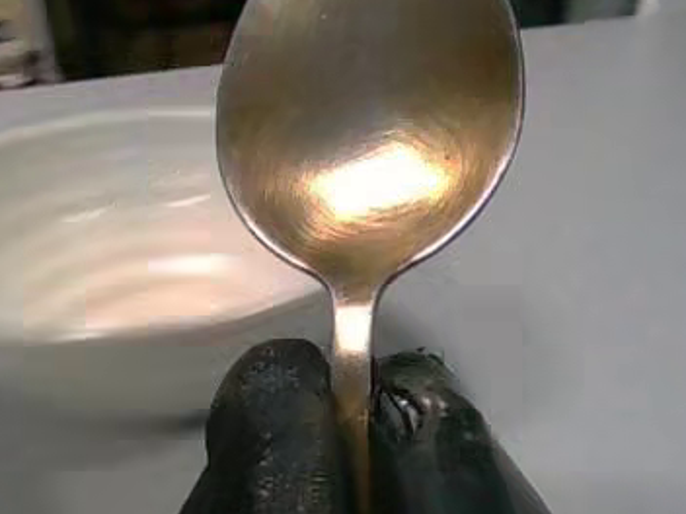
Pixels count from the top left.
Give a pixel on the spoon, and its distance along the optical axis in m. (371, 104), 0.124 meters
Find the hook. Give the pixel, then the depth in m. I can't spot any hook.
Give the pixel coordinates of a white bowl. (69, 257)
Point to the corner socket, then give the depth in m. I can't spot any corner socket.
